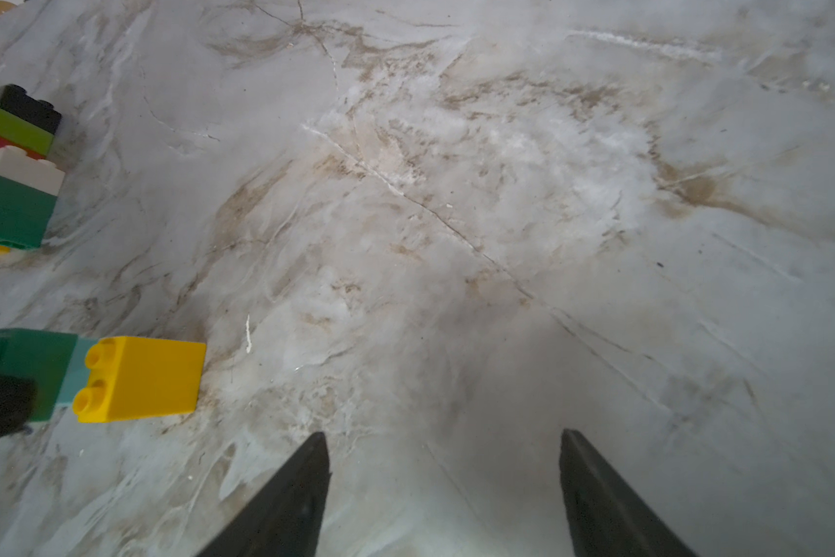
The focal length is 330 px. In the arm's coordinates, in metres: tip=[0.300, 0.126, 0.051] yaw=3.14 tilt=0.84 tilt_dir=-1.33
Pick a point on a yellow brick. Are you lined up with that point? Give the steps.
Yellow brick: pixel (144, 378)
Going straight down, the gripper lands at: (473, 433)
Offset right in the image: about -0.138 m
Offset up in the image: about 0.018 m
Image right, in the arm's axes = (cos(yaw), sin(yaw)) = (cos(3.14), sin(3.14)) = (-1.000, 0.002)
Image up, in the arm's axes = (-sin(yaw), cos(yaw)) = (-0.002, -1.000)
Move = offset right * image right + offset up * image up = -0.138 * (-1.000, 0.002) + 0.018 * (-0.002, -1.000) = (0.138, -0.018) m
Goal = tip + move = (0.300, 0.126) + (0.138, -0.018) = (0.438, 0.108) m
Distance to move = sqrt(0.138^2 + (-0.018)^2) = 0.139 m
Lined up (within 0.02 m)? 0.139 >= 0.02, so no
